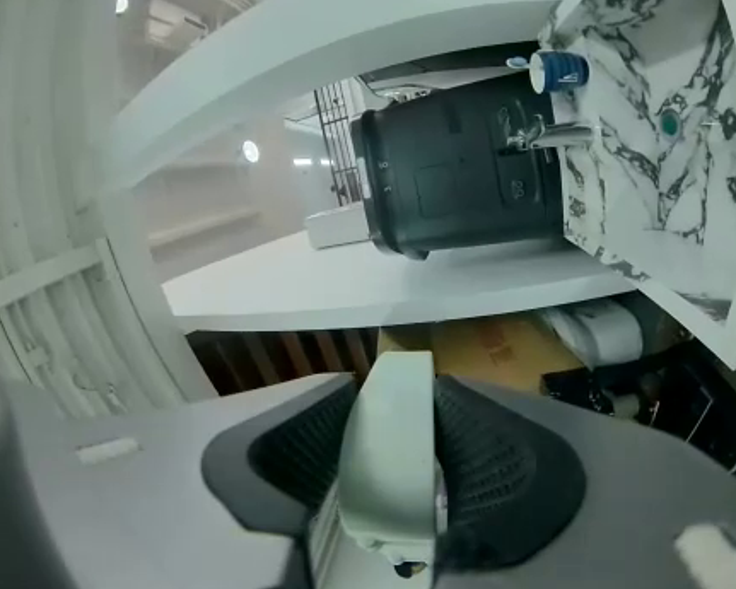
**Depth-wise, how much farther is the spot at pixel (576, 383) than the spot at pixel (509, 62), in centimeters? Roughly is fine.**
Roughly 34 centimetres farther from the camera.

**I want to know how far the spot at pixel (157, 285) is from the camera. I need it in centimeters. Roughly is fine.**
About 128 centimetres from the camera.

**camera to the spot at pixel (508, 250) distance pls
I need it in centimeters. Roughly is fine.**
Maybe 104 centimetres.

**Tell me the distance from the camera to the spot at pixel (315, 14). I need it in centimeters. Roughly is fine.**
Roughly 37 centimetres from the viewpoint.

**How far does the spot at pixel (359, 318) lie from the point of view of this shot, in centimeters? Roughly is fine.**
Around 98 centimetres.

